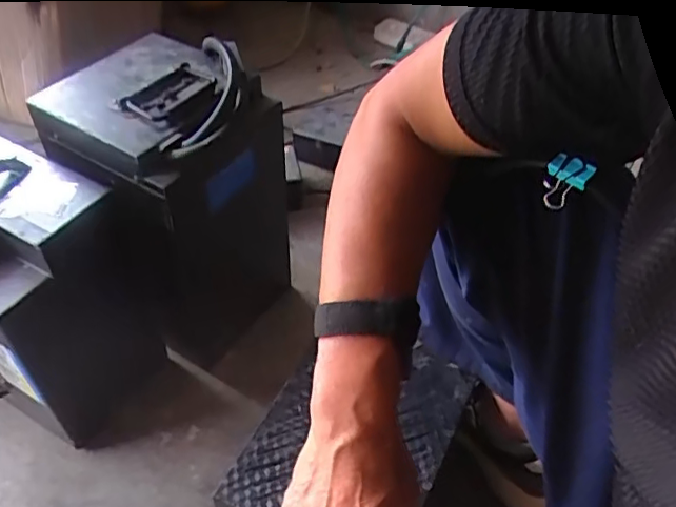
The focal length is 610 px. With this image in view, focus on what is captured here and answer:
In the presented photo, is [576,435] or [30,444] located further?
[30,444]

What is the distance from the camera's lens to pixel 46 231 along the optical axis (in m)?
0.571

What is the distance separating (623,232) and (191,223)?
47.3 cm

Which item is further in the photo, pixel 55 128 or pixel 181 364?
pixel 181 364

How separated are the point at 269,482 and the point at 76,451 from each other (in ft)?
0.973

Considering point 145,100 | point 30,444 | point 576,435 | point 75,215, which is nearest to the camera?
point 576,435

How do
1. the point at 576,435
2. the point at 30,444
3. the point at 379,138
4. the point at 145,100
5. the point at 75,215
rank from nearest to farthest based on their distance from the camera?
the point at 379,138 → the point at 576,435 → the point at 75,215 → the point at 145,100 → the point at 30,444

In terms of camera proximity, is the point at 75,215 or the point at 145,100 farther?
the point at 145,100

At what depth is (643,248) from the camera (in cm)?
30.3

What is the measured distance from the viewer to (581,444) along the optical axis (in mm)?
455

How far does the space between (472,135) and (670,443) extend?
0.201m

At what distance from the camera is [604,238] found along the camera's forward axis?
43.4cm

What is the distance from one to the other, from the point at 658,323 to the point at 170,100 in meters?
0.521

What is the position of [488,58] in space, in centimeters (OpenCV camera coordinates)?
(8.5, -11.1, 34.9)

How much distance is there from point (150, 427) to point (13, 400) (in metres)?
0.167

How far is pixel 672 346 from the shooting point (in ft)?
0.979

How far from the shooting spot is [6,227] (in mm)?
571

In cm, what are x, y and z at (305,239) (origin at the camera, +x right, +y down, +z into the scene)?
(-5.0, -2.2, 95.4)

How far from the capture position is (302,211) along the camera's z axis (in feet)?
3.256

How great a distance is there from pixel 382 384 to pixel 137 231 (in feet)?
1.147

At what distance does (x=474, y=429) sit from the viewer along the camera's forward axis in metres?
0.678

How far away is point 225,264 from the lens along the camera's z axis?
0.776 metres

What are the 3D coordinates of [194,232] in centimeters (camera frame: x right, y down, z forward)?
(-16.3, -2.3, 69.5)
